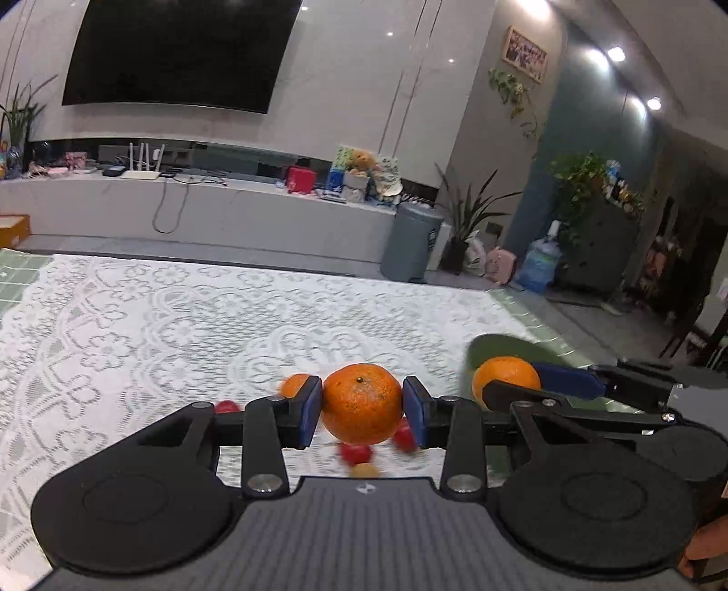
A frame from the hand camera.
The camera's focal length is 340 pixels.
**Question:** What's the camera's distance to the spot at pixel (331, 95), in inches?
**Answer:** Approx. 64.8 inches

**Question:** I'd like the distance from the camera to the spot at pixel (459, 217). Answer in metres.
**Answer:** Approx. 2.149 metres

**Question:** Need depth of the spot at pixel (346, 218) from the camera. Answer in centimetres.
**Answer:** Approx. 179.4 centimetres

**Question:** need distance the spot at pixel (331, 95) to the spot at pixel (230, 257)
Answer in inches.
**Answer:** Approx. 41.6 inches

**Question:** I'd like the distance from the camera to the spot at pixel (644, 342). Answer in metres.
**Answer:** Approx. 2.332 metres

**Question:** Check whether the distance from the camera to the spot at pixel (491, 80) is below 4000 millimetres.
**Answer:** Yes

